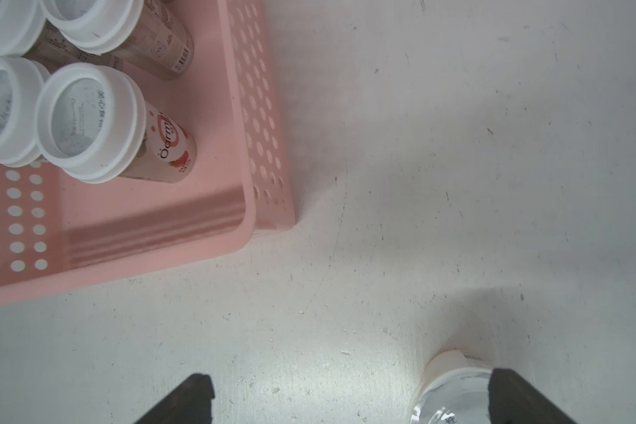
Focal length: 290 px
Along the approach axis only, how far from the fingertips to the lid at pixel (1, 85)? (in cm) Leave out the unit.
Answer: 15.8
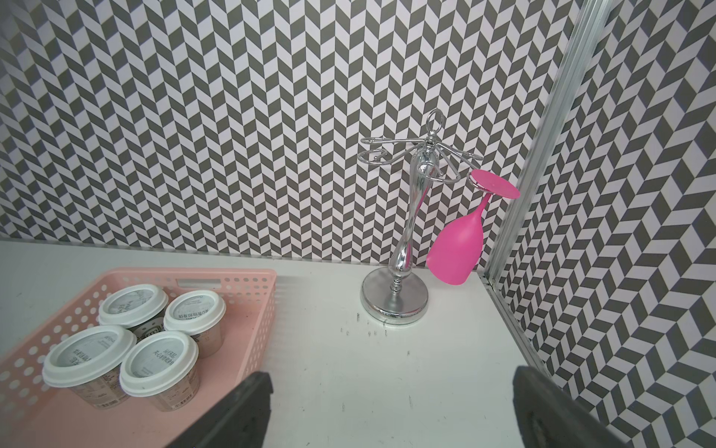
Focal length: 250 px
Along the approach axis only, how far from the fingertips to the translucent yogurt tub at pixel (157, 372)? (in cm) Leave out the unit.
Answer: 12.8
